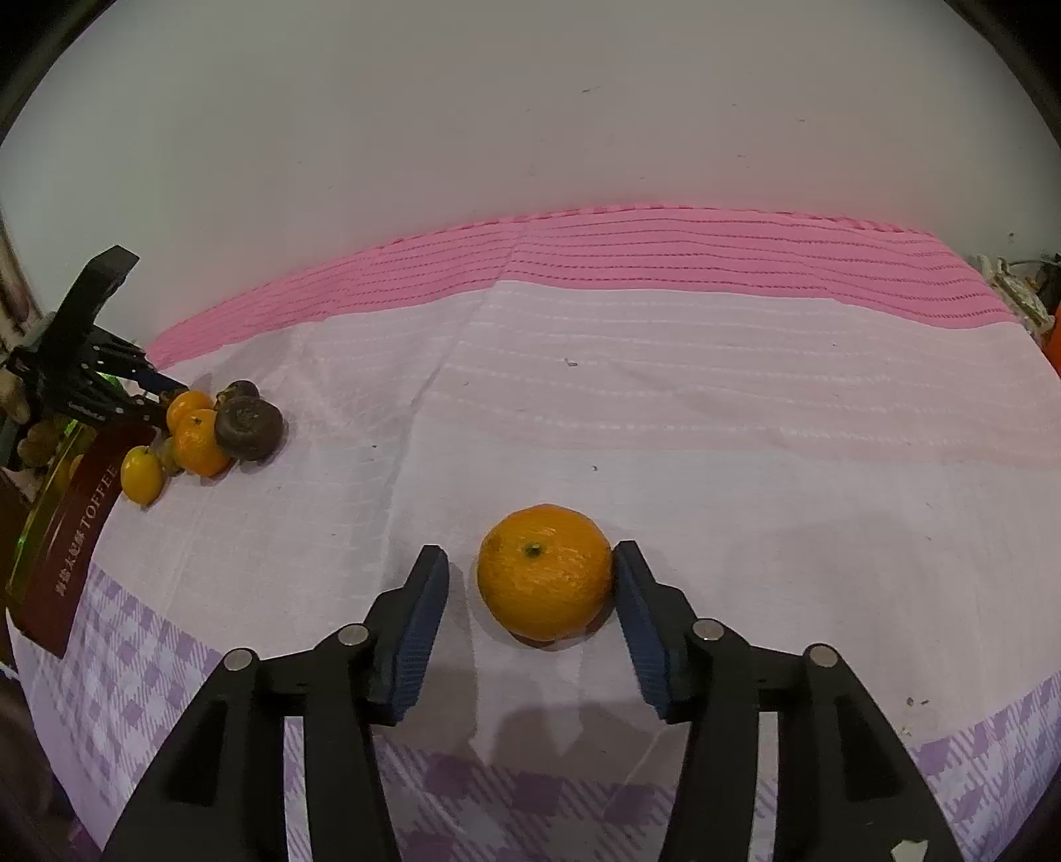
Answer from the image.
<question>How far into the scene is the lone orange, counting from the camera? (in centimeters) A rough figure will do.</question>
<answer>10 centimetres</answer>
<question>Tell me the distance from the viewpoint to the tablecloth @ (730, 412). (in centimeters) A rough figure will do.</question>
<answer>16 centimetres</answer>
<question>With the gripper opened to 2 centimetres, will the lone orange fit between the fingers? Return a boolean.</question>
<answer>false</answer>
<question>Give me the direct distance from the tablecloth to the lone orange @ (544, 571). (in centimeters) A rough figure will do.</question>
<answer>11 centimetres</answer>
